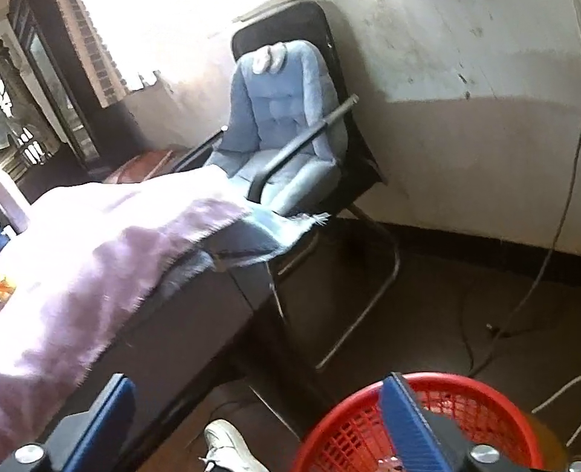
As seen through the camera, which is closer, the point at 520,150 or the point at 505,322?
the point at 520,150

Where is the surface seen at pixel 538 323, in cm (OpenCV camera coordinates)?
(69.5, 21.7, 84.7)

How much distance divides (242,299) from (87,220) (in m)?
0.204

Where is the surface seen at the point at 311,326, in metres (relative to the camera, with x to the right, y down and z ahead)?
(0.069, 0.291, 1.186)

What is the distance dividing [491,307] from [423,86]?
639 millimetres

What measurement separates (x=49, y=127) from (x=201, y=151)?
1.928 meters

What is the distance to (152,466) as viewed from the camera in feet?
2.970

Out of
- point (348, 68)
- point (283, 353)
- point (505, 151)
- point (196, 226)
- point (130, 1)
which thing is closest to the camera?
point (196, 226)

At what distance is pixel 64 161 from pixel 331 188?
5.689 feet

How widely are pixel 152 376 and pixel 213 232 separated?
125mm

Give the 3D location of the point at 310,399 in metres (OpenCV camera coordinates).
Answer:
(0.028, 0.209, 0.447)

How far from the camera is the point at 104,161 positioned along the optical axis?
6.257ft

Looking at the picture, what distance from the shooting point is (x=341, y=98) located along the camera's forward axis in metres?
0.893

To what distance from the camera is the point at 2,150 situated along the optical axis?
3888 millimetres

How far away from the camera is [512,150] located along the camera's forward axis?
2.645ft

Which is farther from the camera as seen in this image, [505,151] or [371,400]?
[505,151]

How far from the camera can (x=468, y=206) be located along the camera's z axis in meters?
1.010

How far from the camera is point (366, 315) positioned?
1133 mm

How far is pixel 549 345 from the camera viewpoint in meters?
0.782

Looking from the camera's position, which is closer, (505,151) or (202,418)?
(505,151)

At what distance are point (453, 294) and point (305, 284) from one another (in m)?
0.540

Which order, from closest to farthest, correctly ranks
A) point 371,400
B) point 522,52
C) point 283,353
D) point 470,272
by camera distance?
point 371,400, point 283,353, point 522,52, point 470,272

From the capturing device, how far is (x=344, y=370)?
100.6 centimetres
